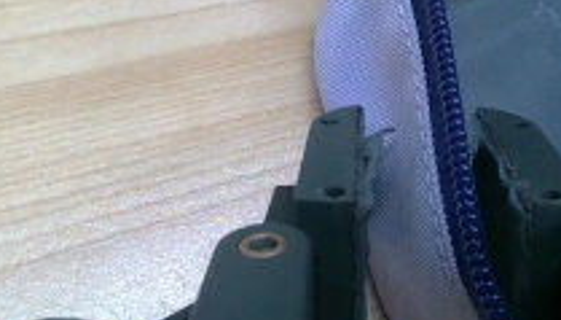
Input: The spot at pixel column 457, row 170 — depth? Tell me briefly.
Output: Looks like 7.9 centimetres.
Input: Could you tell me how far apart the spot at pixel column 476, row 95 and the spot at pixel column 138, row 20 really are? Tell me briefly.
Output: Around 7.6 centimetres.
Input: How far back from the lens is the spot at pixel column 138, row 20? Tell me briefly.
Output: About 13.2 centimetres from the camera.
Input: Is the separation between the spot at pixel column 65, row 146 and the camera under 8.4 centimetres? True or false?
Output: false
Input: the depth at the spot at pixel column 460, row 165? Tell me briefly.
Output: About 7.9 centimetres from the camera.
